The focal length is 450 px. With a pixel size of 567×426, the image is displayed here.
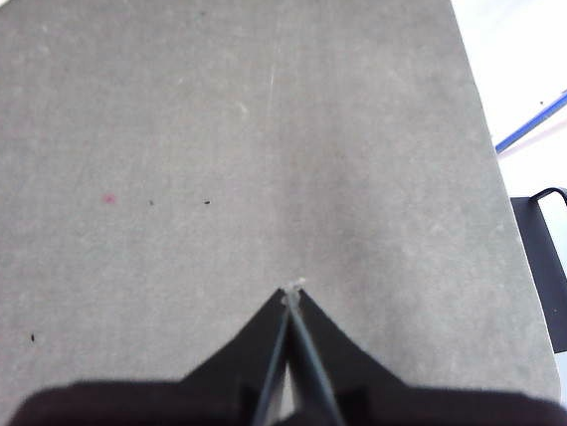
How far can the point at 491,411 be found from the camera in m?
0.06

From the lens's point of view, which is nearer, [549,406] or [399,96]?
[549,406]

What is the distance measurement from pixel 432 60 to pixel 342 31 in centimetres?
13.5

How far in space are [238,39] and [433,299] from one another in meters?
0.37

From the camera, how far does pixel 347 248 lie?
18.70 inches

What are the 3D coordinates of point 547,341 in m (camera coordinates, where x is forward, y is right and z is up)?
(0.500, 0.298, -0.146)

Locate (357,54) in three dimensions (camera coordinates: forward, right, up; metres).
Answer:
(0.583, 0.097, 0.207)

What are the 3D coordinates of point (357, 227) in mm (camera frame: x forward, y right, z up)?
(487, 81, -16)

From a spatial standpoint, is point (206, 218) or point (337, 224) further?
point (337, 224)

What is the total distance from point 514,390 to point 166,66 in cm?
50.8

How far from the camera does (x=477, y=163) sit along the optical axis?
22.49 inches

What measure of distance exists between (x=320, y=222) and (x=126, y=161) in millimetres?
204

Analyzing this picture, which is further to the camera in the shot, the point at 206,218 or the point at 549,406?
the point at 206,218

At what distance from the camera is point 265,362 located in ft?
0.28

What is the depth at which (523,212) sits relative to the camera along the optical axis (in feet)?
3.61

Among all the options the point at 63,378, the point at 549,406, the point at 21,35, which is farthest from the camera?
the point at 21,35

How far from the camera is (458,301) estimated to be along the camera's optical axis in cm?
48.8

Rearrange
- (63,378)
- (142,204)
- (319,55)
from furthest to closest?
(319,55), (142,204), (63,378)

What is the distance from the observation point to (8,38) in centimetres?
45.5

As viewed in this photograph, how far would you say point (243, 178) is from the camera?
0.47 metres

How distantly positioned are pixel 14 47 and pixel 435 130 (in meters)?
0.48

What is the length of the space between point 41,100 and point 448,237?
1.481 ft

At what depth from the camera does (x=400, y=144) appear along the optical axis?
1.795 feet
